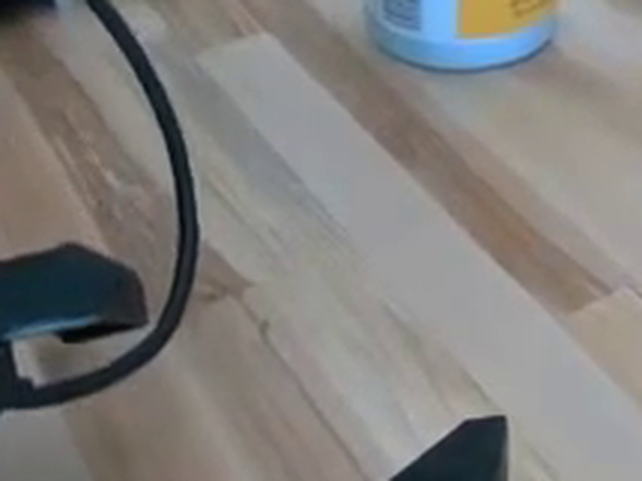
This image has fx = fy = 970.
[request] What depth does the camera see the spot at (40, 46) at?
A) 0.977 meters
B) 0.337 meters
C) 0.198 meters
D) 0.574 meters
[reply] D) 0.574 meters
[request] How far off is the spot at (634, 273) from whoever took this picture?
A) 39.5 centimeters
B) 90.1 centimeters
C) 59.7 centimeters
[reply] A) 39.5 centimeters
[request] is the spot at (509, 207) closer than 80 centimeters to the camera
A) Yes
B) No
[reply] A) Yes
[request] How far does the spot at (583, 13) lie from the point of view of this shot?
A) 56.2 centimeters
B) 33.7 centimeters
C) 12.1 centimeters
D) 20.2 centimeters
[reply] A) 56.2 centimeters
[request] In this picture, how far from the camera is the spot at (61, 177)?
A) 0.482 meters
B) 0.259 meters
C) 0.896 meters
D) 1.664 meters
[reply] A) 0.482 meters
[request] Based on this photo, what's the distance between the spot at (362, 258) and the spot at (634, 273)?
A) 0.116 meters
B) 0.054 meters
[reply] A) 0.116 meters
